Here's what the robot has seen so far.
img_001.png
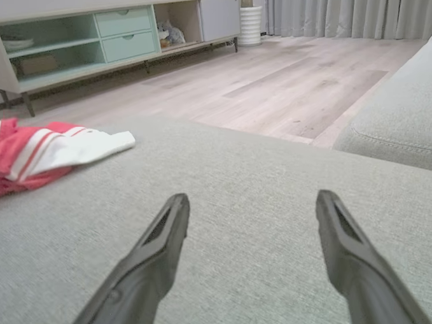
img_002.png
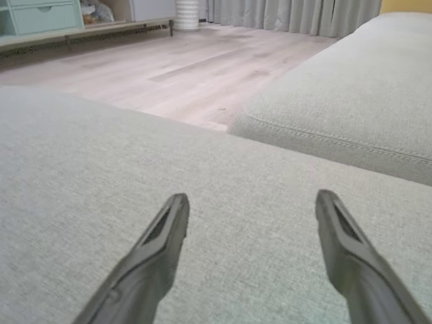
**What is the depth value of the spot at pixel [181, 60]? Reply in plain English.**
About 87.5 in from the camera.

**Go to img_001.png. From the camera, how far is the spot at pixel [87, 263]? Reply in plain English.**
9.2 in.

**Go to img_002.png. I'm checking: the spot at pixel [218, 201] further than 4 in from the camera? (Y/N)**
Y.

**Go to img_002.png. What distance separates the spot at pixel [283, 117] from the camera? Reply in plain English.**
18.4 in or so.

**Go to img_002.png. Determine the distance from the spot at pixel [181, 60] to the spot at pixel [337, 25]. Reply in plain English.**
Around 76.7 in.

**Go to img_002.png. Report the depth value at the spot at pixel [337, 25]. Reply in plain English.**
About 127.0 in from the camera.

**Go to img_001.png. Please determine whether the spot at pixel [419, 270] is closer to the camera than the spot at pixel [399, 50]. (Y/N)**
Y.

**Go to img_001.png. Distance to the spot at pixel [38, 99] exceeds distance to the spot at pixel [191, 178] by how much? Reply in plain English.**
75.4 in more distance.

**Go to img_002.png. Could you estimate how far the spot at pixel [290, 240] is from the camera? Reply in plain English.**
7.0 in from the camera.

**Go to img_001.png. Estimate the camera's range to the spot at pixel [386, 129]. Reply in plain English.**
About 18.6 in from the camera.

